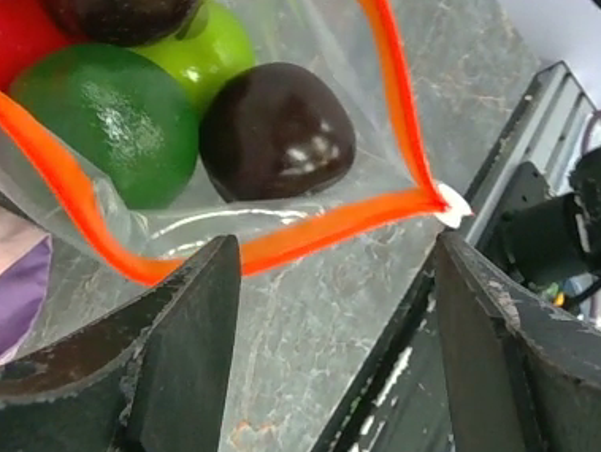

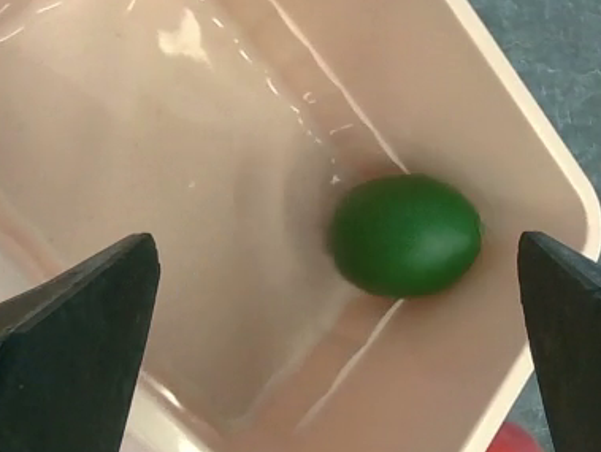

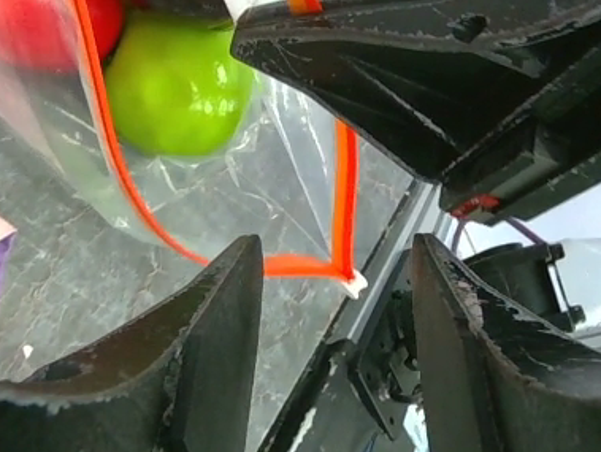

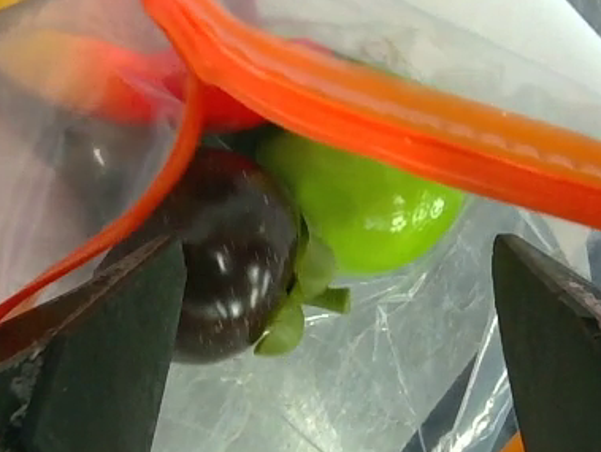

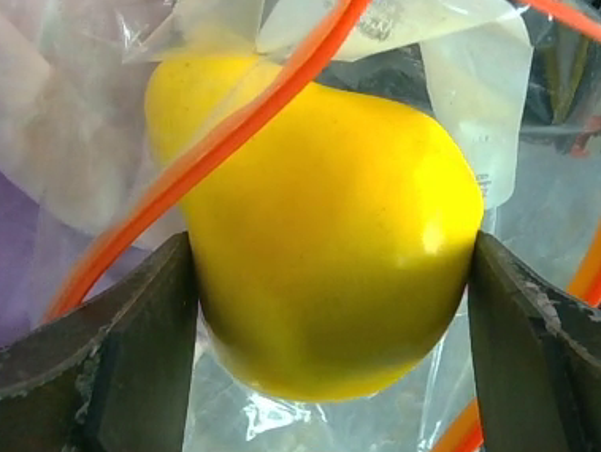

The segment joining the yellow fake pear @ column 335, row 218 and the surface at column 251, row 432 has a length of 13.7 centimetres.
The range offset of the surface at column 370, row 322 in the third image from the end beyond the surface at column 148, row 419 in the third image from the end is 42.9 centimetres.
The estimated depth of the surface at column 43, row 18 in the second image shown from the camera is 31.6 centimetres.
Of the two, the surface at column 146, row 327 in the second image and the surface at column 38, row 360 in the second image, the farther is the surface at column 146, row 327 in the second image.
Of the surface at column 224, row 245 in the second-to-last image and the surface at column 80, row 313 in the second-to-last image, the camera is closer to the surface at column 80, row 313 in the second-to-last image.
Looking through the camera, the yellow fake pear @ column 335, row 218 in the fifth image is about 11.6 centimetres away.
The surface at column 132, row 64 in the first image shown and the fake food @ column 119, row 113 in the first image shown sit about 2.3 centimetres from each other.
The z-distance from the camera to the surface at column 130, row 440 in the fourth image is 11.8 centimetres.
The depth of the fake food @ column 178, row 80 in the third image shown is 27.1 centimetres.
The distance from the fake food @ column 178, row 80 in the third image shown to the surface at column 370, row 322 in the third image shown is 28.5 centimetres.
